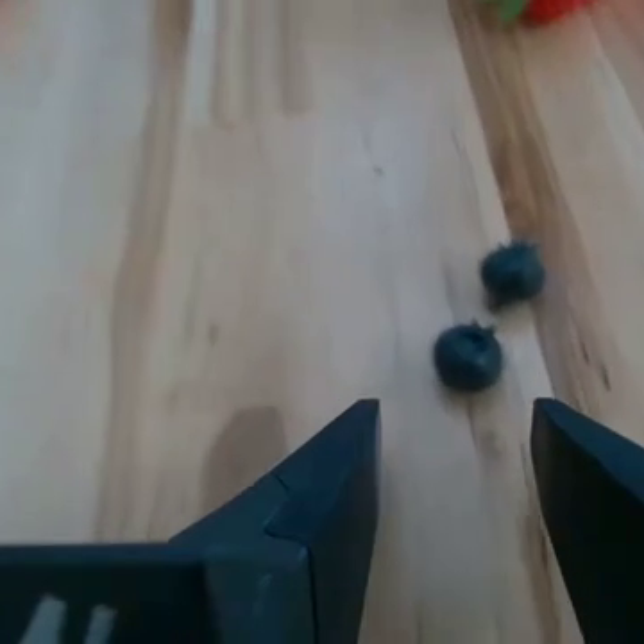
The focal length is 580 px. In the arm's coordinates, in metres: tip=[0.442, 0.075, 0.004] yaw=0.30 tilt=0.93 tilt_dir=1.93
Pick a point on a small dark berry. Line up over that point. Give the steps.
Small dark berry: pixel (466, 349)
Where the gripper would land: (458, 449)
Offset right in the image ≈ 0.002 m
Offset up in the image ≈ 0.016 m
Image right, in the arm's axes = (cos(yaw), sin(yaw)) = (cos(0.30), sin(0.30)) = (0.955, 0.296)
Image up, in the arm's axes = (-sin(yaw), cos(yaw)) = (-0.296, 0.955)
Move = offset right · image right + offset up · image up = 0.002 · (0.955, 0.296) + 0.016 · (-0.296, 0.955) = (-0.003, 0.016) m
New position = tip + move = (0.442, 0.075) + (-0.003, 0.016) = (0.439, 0.091) m
Length of the move = √((-0.003)² + 0.016²) = 0.016 m
Lined up before moving (within 0.02 m)? 0.016 < 0.02, so yes
